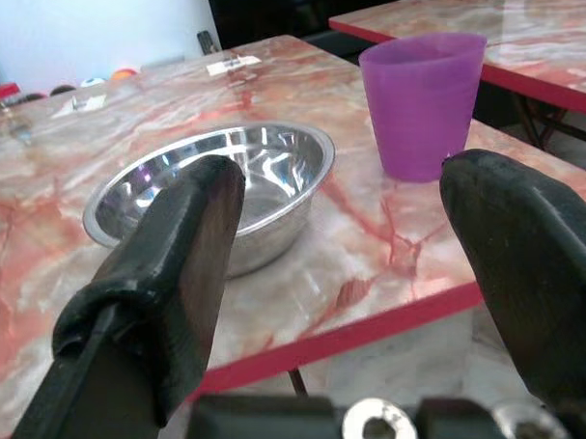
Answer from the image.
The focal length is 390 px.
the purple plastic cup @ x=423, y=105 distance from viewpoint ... 9.7 in.
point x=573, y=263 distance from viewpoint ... 2.3 in.
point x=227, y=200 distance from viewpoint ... 3.3 in.
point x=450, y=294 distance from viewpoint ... 8.0 in.
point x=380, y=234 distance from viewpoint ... 9.8 in.
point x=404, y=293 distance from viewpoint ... 8.1 in.
